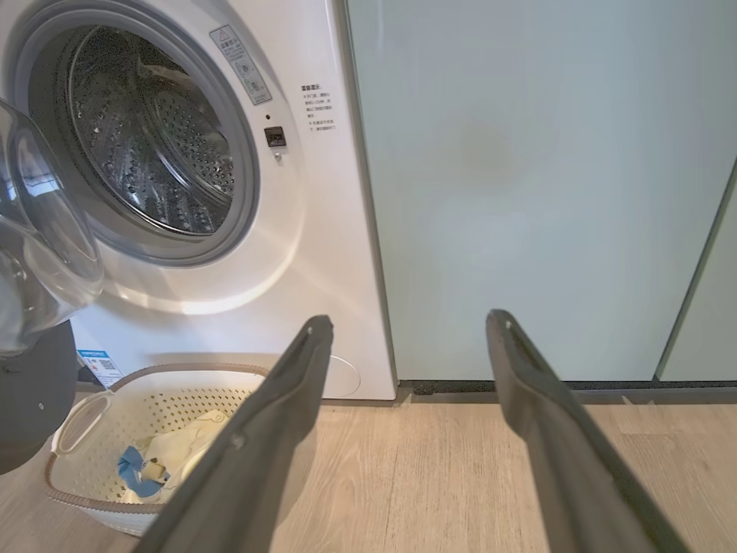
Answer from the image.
Q1. Can you tell if the point at x=504, y=243 is closer to the camera than the point at x=7, y=533?
A1. Yes

Q2. Can you tell if the point at x=349, y=226 is closer to the camera than the point at x=414, y=23?
A2. No

Q3. Can you tell if the point at x=206, y=408 is closer to the camera than the point at x=259, y=189?
A3. No

Q4. distance camera the point at x=16, y=46
A4. Somewhere near 45.3 centimeters.

Q5. How long would a straight line from the point at x=16, y=46 to the point at x=206, y=408 be?
A5. Roughly 55.9 centimeters in a straight line.

Q6. If you measured straight from the point at x=259, y=189 to the point at x=414, y=23 with a ruler, what would you get?
A6. Estimated: 27.2 centimeters.

